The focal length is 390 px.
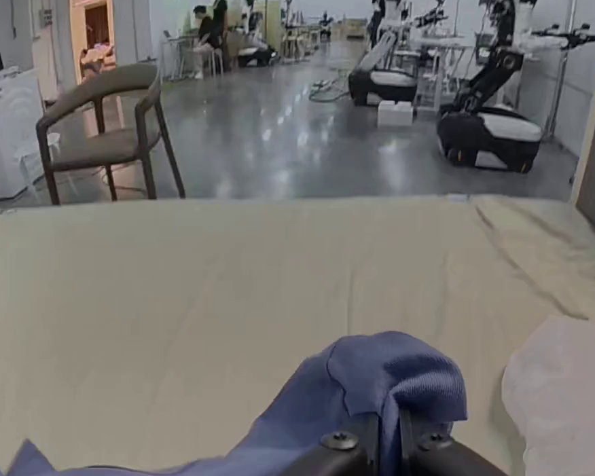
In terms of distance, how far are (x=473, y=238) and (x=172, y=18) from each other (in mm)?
7381

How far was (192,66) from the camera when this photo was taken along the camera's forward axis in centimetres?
635.5

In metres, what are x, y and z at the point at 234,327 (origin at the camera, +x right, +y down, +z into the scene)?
(-0.103, 0.139, 0.603)

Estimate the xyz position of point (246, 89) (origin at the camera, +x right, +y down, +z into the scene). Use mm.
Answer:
(-750, -1948, 4957)

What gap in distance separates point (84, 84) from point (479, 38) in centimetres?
309.8

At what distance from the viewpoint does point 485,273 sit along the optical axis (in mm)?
648

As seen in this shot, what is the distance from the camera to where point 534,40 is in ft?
5.865

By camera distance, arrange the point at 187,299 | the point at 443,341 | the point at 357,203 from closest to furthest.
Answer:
the point at 443,341
the point at 187,299
the point at 357,203

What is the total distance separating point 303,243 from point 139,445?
1.615ft

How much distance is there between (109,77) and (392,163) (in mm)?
1800

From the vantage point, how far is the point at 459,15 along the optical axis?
4663 millimetres

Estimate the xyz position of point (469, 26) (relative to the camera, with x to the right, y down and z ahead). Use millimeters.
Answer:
(2305, -3136, 4668)

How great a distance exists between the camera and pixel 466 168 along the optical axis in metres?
2.338

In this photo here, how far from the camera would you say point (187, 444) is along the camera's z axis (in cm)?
43.4

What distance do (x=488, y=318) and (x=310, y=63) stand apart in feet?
22.066

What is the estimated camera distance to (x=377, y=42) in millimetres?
3610

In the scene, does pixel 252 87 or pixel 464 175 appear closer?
pixel 464 175

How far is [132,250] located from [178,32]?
23.177 feet

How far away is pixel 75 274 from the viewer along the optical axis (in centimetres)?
76.3

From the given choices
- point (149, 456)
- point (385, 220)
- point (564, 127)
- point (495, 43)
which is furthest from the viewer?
point (564, 127)

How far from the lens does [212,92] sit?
5.101m

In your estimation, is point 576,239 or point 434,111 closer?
point 576,239

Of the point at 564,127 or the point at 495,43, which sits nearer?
the point at 495,43
